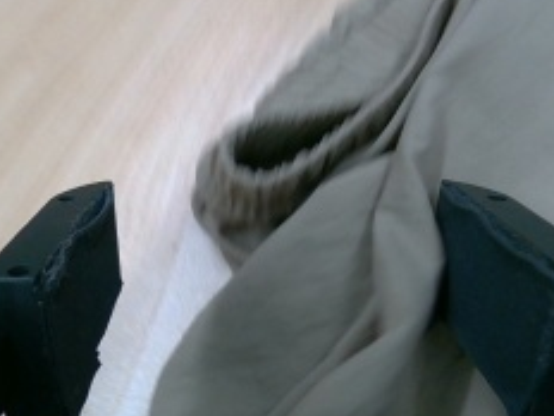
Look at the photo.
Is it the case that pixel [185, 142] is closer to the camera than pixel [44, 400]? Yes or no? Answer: No.
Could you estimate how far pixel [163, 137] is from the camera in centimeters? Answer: I'd say 18.3cm.
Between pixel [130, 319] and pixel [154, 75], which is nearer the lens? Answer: Should be pixel [130, 319].
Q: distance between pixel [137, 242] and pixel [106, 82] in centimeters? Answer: ~7.2cm
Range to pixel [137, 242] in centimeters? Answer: That's 16.6cm.
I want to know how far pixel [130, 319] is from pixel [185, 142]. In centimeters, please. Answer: Somewhere around 6.3cm.
